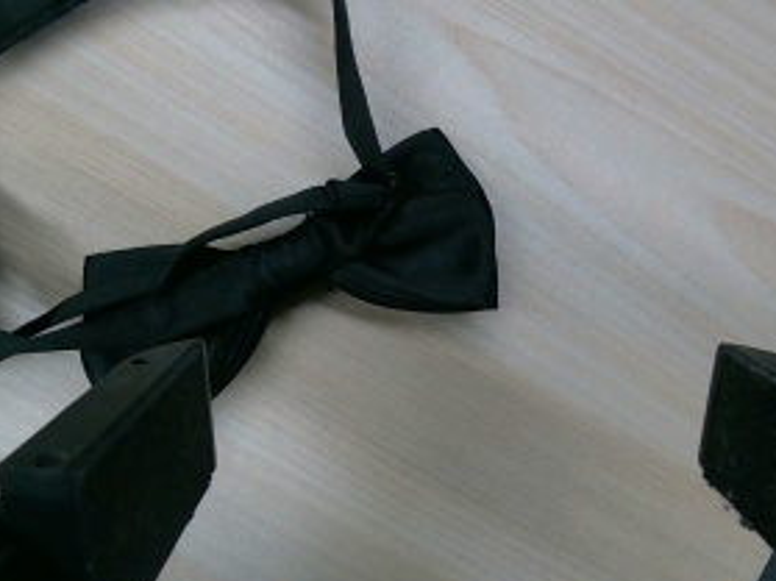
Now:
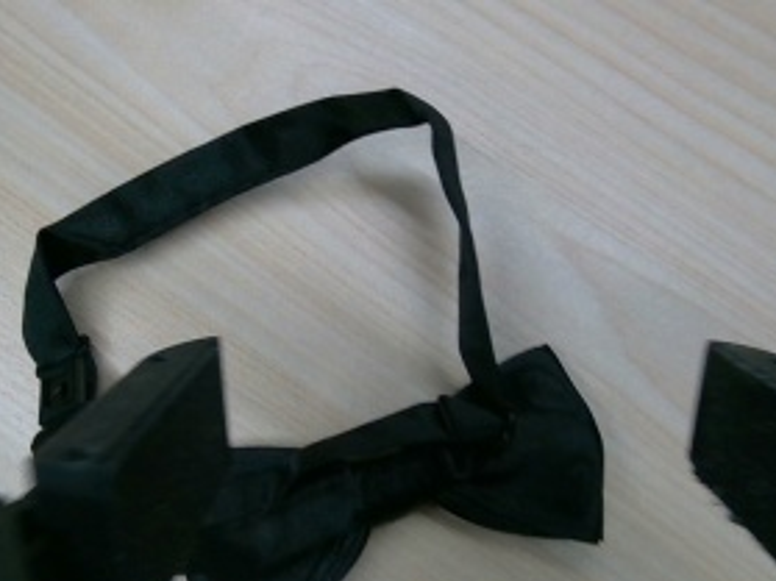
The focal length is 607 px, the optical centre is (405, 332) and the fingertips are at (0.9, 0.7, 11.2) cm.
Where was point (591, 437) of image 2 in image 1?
[482, 216]
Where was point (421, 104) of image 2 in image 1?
out of view
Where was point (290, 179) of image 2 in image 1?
out of view
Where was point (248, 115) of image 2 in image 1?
out of view
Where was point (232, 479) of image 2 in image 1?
[123, 274]
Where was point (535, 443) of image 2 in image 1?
[426, 221]
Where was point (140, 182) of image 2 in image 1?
out of view
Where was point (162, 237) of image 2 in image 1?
[32, 41]
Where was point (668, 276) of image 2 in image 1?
[559, 58]
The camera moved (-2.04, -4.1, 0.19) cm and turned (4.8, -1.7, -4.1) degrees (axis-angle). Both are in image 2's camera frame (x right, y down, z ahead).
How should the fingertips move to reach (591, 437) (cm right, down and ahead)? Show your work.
In image 1: (482, 216)
Lens distortion: small
Corrected for the turn = (482, 216) rotated by (-4.8, 1.7, 4.1) degrees = (506, 274)
Parallax in y = 274 - 437 = -163 px
Pixels from centre = 274 - 332 = -58 px
Depth = (focal length * move down - pixels from centre * move ahead) / parallax = (607 * (-4.1) - (-58) * 0.19) / (-163) = (-2488.7 - (-11.02)) / (-163) = -2477.68 / (-163) = 15.2 cm
Right of the camera = (x - centre x) * depth / focal length = (591 - 405) * 15.2 / 607 = 4.7 cm
Down from the camera = (y - centre y) * depth / focal length = (437 - 332) * 15.2 / 607 = 2.6 cm
Offset = (right, down, depth) - fingertips = (4.7, 2.6, 15.2) - (0.9, 0.7, 11.2) = (3.8, 1.9, 4.0) cm
If I closed now, would that point be between the fingertips? no
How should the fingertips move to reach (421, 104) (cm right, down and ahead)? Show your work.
In image 1: out of view, so can't triangulate
Estimated depth: about 16.0 cm
Right of the camera = (x - centre x) * depth / focal length = (421 - 405) * 16.0 / 607 = 0.4 cm
Down from the camera = (y - centre y) * depth / focal length = (104 - 332) * 16.0 / 607 = -6.0 cm
Offset = (right, down, depth) - fingertips = (0.4, -6.0, 16.0) - (0.9, 0.7, 11.2) = (-0.5, -6.7, 4.8) cm
If I closed now, would that point be between the fingertips? no
